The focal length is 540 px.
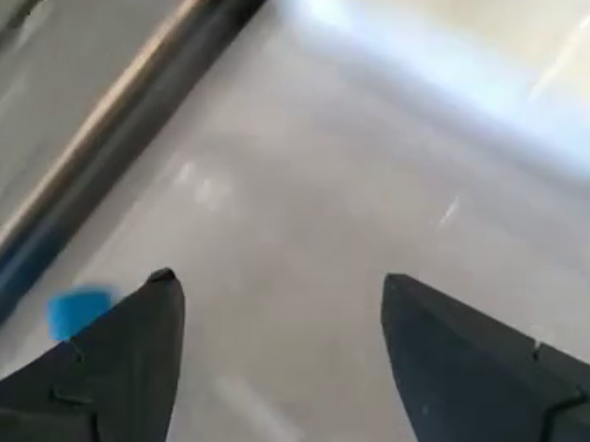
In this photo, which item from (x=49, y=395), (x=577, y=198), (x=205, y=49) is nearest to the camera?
(x=49, y=395)

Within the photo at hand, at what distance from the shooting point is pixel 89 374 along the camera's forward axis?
6.3 cm

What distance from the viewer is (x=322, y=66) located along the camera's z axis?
279 mm

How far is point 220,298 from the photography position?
0.853ft

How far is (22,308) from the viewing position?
0.274 metres

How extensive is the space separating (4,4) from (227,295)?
1.585 metres

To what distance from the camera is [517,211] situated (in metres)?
0.245

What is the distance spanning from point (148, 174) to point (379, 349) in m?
0.146

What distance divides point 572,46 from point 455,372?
0.226 metres

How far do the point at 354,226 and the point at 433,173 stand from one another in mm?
43

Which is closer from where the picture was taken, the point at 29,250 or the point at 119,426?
the point at 119,426

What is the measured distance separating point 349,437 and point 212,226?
11.5 cm

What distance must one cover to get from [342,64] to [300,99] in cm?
2.7

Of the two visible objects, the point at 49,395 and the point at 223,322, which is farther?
the point at 223,322

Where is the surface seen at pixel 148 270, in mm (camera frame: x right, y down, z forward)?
(-75, 25, 270)

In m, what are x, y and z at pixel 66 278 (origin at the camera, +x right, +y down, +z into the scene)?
(-0.122, 0.031, 0.278)

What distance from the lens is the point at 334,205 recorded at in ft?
0.857

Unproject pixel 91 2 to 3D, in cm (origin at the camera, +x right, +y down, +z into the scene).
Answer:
(-55.2, -59.4, 139.8)

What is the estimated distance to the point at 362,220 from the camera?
0.843 ft

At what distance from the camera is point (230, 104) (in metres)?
0.286

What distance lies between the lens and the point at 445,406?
3.33 inches

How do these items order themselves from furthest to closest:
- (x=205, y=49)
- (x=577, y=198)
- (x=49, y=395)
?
(x=205, y=49) → (x=577, y=198) → (x=49, y=395)
